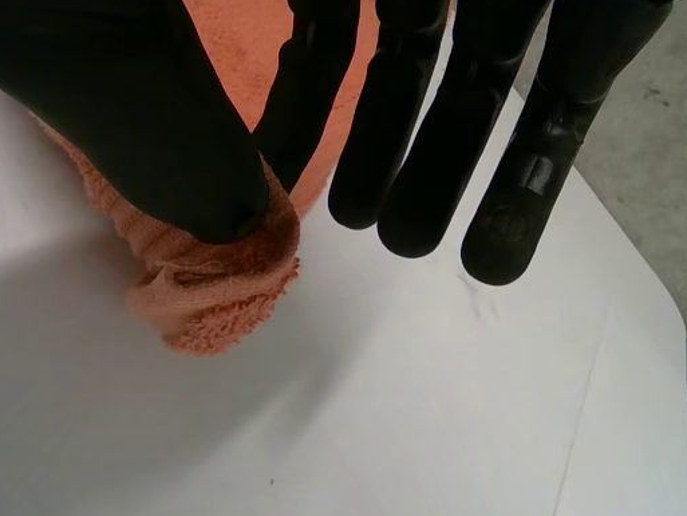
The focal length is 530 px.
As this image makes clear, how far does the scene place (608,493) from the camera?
0.31 metres

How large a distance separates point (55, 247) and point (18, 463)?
0.219ft

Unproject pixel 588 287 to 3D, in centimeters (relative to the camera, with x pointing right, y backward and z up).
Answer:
(21.0, -45.3, -2.5)

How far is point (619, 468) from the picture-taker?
331mm

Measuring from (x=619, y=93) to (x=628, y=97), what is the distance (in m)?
0.01

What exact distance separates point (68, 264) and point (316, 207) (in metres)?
0.13

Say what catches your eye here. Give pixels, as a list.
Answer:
- towel (212, 287)

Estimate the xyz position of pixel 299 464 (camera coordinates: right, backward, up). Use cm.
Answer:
(-1.6, -18.7, -7.4)

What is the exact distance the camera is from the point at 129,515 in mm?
144

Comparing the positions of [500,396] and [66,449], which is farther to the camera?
[500,396]

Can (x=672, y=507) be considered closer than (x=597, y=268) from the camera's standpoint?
Yes

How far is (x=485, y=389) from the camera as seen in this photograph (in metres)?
0.28

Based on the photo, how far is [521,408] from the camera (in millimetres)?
294

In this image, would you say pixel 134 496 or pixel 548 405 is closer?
pixel 134 496

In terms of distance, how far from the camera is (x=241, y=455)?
0.17 m

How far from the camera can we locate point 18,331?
0.15m

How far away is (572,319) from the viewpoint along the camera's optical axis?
397 millimetres

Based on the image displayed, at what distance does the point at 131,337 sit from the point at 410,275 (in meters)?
0.16
